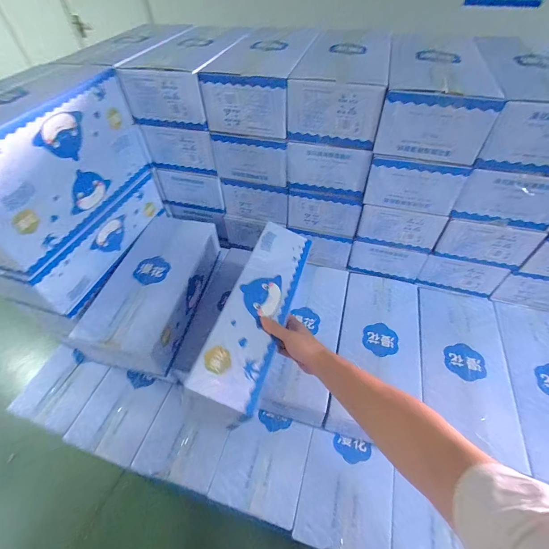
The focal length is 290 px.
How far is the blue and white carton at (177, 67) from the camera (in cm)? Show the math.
Edge pixels: (133, 117), (248, 31)
True span: about 37.0 cm
Span in pixels = sqrt((248 - 133)^2 + (117 - 31)^2) = 144 px
Distance = focal length * true span / span in pixels = 290 * 37.0 / 144 = 74.5 cm
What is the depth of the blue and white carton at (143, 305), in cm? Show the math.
Edge pixels: (180, 219), (112, 365)
True span: about 40.7 cm
Span in pixels = sqrt((180 - 112)^2 + (365 - 219)^2) = 161 px
Distance = focal length * true span / span in pixels = 290 * 40.7 / 161 = 73.3 cm
